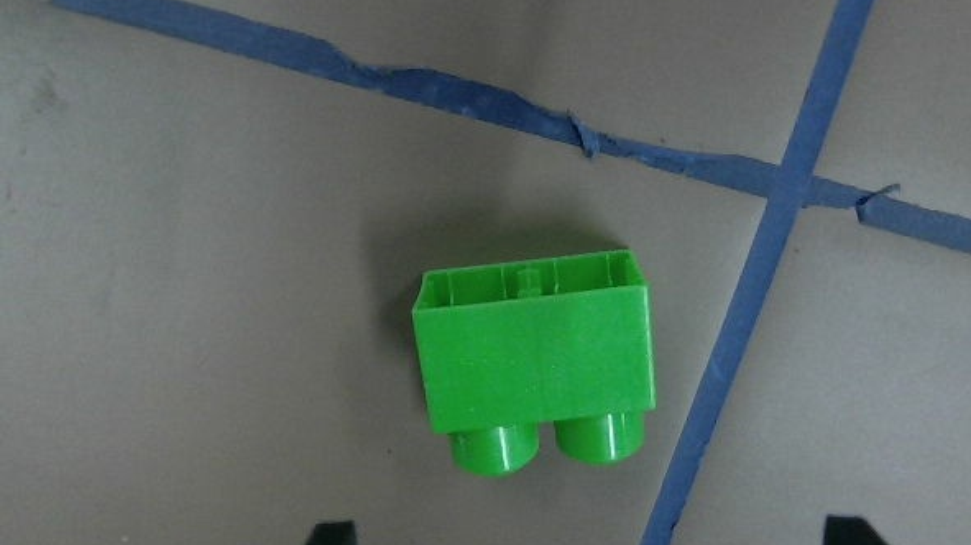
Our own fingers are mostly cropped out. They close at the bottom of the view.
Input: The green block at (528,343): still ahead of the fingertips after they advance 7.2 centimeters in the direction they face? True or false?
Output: False
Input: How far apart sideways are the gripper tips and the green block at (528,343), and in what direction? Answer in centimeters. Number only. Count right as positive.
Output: -1.2
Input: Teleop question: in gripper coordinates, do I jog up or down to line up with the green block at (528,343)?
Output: up
